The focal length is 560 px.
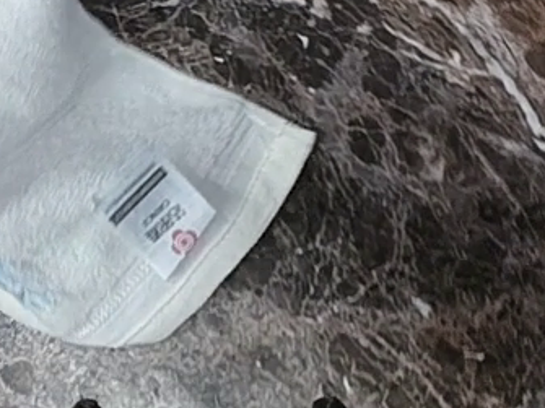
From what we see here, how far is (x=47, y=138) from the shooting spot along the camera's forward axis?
0.630 feet

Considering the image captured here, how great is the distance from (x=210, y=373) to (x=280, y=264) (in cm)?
5.0

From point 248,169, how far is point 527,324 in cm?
12.6

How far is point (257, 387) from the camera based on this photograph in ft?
0.68

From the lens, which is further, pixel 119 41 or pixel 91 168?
pixel 119 41

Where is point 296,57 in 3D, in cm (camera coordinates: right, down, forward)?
(1.0, -5.8, 21.9)

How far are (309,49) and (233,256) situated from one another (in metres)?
0.09

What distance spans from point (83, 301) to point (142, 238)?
3.3 centimetres

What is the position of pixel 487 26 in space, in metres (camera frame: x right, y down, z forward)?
(0.091, -0.071, 0.213)

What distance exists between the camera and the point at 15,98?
183mm

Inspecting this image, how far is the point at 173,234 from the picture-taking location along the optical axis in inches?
7.76

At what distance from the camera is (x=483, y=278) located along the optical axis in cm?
20.4

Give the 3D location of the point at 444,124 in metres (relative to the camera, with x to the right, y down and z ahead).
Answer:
(0.068, -0.030, 0.211)

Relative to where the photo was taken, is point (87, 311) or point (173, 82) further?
point (173, 82)

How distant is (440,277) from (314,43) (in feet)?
0.34

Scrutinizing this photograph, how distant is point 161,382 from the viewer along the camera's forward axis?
0.690 feet

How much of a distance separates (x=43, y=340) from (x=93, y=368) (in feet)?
0.08

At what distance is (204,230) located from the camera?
201 mm

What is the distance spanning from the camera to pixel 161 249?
0.20 m

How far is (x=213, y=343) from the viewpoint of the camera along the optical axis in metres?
0.21

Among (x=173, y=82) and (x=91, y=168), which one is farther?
(x=173, y=82)
